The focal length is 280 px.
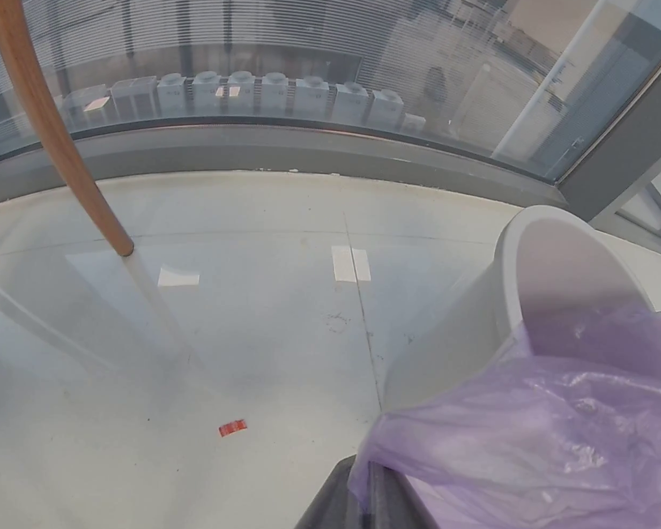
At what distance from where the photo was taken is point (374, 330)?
343mm

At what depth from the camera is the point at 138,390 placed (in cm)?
24.9

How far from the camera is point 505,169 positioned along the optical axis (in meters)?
0.594

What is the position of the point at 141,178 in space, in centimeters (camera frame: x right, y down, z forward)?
(-30.1, -14.7, 40.3)

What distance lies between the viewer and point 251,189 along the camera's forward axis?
43.0cm

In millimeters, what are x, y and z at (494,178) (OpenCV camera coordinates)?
(349, -201, 549)

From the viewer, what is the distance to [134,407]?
238 mm

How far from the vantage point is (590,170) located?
1.775ft

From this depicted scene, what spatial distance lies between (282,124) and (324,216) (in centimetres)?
19.6

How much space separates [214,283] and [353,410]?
225 millimetres

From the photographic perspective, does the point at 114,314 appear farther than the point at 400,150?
No

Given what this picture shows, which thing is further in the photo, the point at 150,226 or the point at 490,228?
the point at 490,228

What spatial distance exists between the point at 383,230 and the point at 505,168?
1.384 ft

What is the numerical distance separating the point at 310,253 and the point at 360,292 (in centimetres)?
8.7

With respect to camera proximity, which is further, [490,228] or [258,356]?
[490,228]

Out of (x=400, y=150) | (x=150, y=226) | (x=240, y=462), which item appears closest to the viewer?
(x=240, y=462)

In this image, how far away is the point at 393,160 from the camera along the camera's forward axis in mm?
481

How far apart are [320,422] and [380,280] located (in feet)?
0.670

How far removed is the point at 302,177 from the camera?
46.8 centimetres

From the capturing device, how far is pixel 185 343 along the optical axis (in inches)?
11.37

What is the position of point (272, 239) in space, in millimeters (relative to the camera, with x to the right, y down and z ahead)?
(-79, -35, 385)

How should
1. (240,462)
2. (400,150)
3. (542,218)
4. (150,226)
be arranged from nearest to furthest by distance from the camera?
(542,218), (240,462), (150,226), (400,150)

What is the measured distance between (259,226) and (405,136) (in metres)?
0.346
